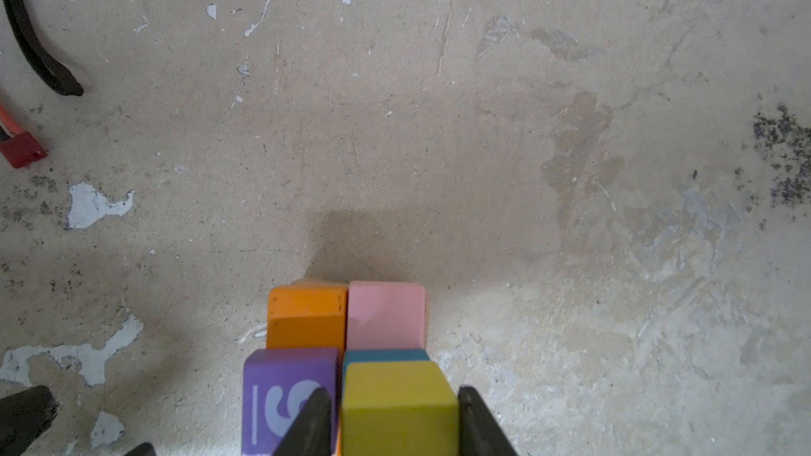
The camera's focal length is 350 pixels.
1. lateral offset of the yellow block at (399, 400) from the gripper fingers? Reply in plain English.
That's 0.3 cm to the right.
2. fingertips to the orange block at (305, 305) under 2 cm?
no
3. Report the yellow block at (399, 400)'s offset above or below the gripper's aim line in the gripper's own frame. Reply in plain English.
Estimate: 0.7 cm up.
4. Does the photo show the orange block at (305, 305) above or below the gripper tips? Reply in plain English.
The orange block at (305, 305) appears above the gripper tips in the photo.
